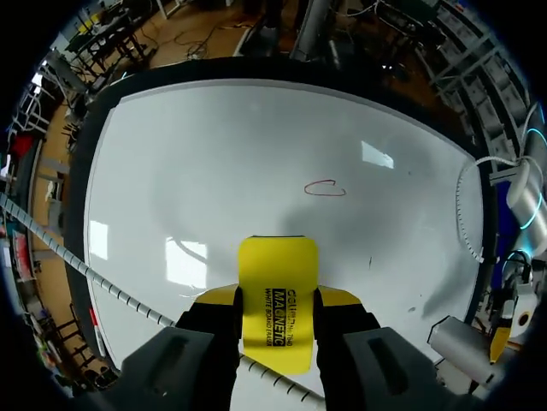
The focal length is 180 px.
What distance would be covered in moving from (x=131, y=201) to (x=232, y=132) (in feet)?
0.539

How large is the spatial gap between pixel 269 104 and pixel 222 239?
178mm

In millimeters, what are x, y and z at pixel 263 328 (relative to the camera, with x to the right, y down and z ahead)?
(-9, 71, 91)

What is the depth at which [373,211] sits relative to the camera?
0.676 ft

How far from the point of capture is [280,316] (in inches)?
3.59

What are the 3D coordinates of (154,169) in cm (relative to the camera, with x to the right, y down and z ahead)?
(-15.9, -5.1, 18.8)

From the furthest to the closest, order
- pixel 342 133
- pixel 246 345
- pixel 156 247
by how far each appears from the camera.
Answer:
pixel 342 133 > pixel 156 247 > pixel 246 345

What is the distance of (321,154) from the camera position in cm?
20.6

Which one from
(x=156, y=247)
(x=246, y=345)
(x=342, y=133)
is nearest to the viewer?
(x=246, y=345)

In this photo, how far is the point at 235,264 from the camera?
0.618 feet

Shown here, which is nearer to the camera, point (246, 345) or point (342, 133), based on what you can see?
point (246, 345)

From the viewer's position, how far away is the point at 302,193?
0.658ft

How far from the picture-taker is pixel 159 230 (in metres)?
0.183

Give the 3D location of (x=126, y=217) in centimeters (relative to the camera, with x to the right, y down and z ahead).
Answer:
(-20.4, 1.0, 18.0)

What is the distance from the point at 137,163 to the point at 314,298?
0.854 feet

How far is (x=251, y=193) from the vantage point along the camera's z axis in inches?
7.72

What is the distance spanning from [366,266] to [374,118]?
0.213 m

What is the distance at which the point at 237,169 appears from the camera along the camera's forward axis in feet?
0.646

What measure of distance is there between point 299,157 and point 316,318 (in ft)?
0.559

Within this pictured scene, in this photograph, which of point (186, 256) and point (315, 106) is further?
point (315, 106)

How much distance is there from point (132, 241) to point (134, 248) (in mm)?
11

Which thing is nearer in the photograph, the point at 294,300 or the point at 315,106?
the point at 294,300

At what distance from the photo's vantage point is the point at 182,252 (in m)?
0.184
